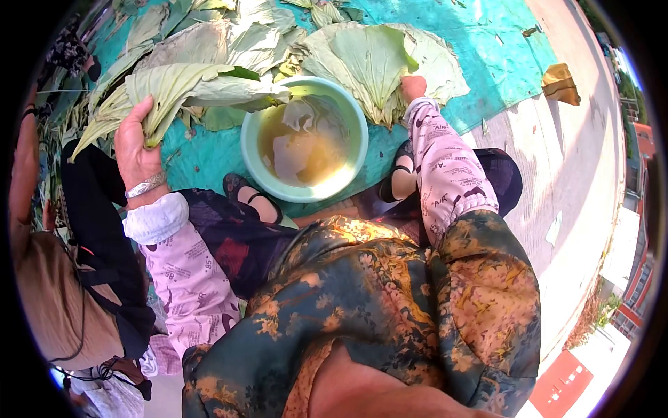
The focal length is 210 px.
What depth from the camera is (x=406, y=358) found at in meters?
0.145

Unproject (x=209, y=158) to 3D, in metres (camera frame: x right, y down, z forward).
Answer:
(-0.418, -0.163, 0.610)

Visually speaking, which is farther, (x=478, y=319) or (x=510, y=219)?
(x=510, y=219)

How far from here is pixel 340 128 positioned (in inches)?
23.76

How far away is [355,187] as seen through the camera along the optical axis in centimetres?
67.3

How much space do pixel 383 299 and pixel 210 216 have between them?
26.6 cm

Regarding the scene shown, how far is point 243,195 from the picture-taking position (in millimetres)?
599

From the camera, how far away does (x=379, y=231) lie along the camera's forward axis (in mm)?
358

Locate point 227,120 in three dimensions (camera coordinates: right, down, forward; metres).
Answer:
(-0.342, -0.277, 0.573)

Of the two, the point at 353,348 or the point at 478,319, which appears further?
the point at 353,348

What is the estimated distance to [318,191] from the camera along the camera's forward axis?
59.8cm

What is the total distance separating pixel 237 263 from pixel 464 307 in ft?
1.046

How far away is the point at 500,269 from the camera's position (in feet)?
0.470

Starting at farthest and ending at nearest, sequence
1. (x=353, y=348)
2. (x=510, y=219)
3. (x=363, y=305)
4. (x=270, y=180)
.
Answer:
(x=510, y=219) > (x=270, y=180) > (x=363, y=305) > (x=353, y=348)

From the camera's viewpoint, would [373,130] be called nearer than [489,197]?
No

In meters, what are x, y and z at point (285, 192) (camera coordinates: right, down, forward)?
(-0.142, -0.044, 0.599)

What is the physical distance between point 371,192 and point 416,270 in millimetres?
507

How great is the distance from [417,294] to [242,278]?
280mm

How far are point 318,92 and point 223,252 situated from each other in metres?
0.484

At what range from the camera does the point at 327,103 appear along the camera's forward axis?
22.33 inches

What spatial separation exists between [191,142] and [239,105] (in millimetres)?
389

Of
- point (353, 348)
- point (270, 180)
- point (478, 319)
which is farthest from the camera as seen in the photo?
point (270, 180)

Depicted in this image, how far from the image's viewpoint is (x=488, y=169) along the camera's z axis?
272mm
